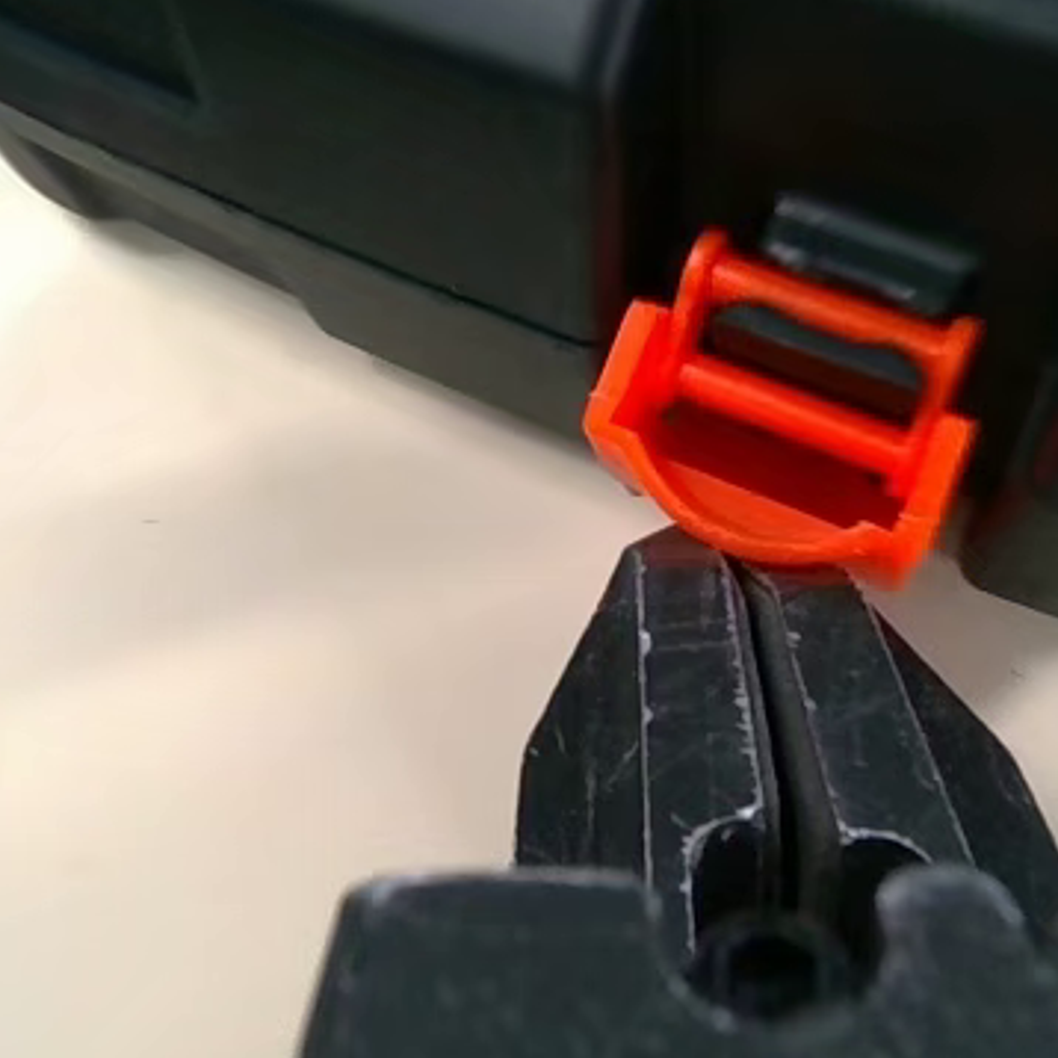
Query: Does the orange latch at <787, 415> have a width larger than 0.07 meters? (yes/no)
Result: No.
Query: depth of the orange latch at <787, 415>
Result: It's 9.4 centimeters away.
